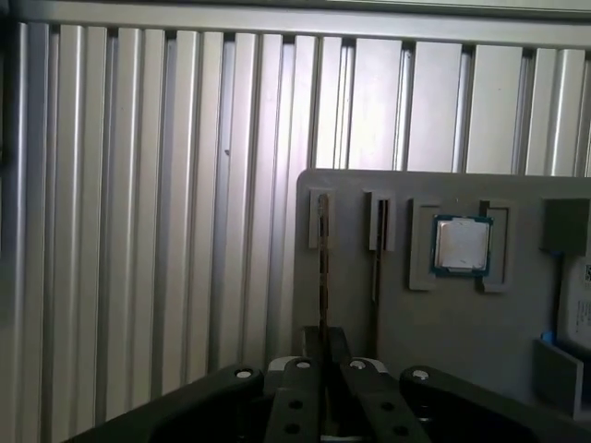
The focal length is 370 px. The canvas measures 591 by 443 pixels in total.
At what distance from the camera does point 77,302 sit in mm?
254

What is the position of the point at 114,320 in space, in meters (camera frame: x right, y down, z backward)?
(-0.127, 0.067, -0.253)

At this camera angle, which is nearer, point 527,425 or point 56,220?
point 527,425

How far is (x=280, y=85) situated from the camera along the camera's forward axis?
0.24 metres

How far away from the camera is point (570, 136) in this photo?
0.776 feet

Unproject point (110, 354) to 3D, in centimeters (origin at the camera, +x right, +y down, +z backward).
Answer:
(-13.1, 9.1, -25.5)

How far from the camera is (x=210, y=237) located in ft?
0.81

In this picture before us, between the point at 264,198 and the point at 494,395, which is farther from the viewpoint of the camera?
the point at 264,198

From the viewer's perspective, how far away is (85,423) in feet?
0.85

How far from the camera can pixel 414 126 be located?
240 mm

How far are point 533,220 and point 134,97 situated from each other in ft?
0.90

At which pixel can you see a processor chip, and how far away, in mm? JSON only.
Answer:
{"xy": [462, 245], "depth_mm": 226}

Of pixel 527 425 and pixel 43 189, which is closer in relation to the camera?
pixel 527 425

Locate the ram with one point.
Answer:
[324,268]

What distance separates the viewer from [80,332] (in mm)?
255

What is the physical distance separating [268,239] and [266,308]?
0.155 feet

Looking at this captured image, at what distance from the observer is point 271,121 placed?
9.57 inches

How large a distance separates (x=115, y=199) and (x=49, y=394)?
149mm

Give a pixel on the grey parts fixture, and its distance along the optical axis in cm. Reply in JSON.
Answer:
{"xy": [416, 341], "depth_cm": 24.1}

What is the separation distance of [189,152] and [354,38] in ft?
0.44
